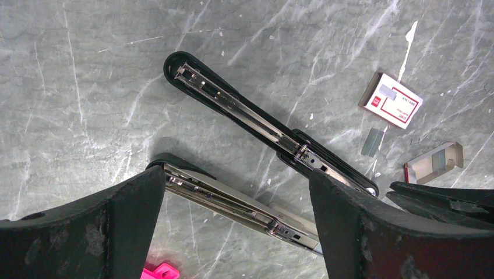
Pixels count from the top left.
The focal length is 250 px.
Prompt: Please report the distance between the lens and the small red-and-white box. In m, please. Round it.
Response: 0.27 m.

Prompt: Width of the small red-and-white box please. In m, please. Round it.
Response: 0.04 m.

